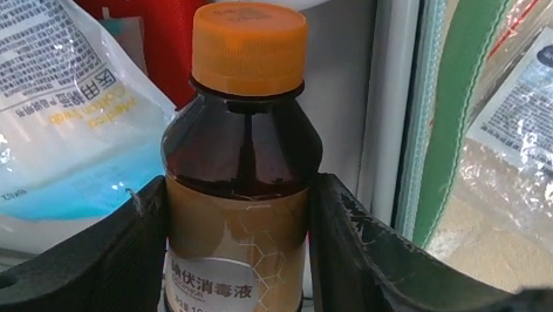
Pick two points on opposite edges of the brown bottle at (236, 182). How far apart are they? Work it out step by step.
Physical size ≈ 3.7 cm
Endpoints: (166, 182), (312, 182)
Apparent size = 312 - 166 = 146 px
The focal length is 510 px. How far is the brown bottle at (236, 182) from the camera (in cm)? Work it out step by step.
Distance = focal length · physical size / apparent size = 510 · 3.7 / 146 = 12.9 cm
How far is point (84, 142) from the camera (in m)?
0.179
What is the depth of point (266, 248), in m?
0.129
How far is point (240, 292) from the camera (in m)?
0.131
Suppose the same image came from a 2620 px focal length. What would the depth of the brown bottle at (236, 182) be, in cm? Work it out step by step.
Distance = focal length · physical size / apparent size = 2620 · 3.7 / 146 = 66.4 cm
